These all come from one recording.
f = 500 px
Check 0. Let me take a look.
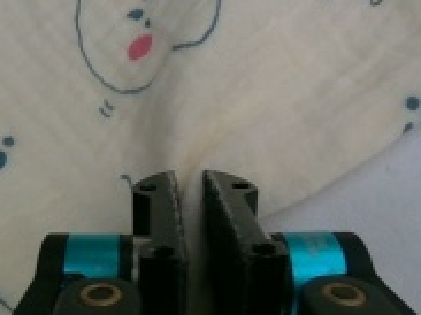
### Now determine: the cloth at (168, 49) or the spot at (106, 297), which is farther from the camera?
cloth at (168, 49)

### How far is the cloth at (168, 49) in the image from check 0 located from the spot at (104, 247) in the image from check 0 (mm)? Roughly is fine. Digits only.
87

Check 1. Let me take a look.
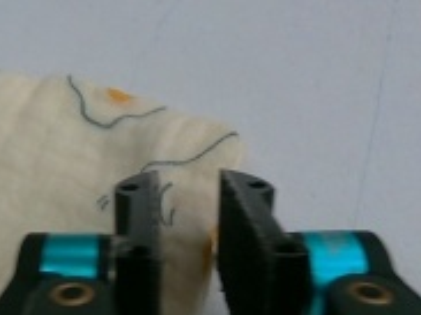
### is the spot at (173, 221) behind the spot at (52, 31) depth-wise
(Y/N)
N.

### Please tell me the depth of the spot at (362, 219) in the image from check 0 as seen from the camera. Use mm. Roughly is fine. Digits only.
142

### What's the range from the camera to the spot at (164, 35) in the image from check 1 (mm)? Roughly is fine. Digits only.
169

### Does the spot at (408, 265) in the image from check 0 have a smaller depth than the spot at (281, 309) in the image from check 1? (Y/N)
N.

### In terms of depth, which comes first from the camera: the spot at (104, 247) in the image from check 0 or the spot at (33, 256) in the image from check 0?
spot at (104, 247) in the image from check 0

